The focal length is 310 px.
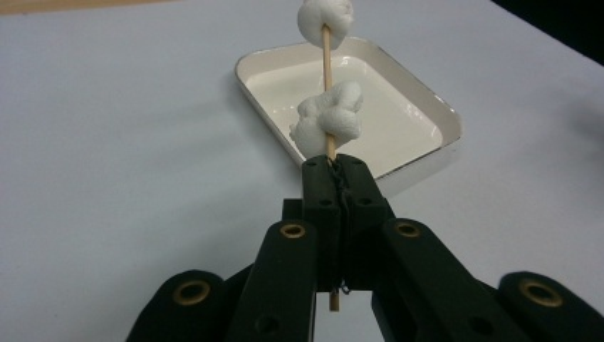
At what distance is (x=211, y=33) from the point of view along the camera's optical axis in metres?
0.297

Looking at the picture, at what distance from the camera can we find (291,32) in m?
0.325

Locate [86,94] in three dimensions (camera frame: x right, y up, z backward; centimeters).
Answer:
(-15.6, 5.6, -22.2)

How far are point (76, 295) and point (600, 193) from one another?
37.5 centimetres

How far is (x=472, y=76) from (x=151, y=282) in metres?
0.358

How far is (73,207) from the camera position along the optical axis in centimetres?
17.0

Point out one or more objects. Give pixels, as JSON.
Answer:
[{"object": "thin wooden skewer", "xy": [326, 49]}]

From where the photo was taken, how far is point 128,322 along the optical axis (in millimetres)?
141

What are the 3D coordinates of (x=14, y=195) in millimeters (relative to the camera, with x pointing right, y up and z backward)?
(-157, -13, -168)

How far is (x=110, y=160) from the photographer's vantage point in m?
0.193

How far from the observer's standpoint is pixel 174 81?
246mm

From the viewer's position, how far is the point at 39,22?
262 millimetres

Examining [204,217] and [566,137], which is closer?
[204,217]

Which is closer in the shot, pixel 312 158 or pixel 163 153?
pixel 312 158

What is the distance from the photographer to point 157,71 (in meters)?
0.250

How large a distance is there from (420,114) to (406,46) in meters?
0.121

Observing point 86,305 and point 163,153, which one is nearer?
point 86,305

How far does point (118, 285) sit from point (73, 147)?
99 millimetres
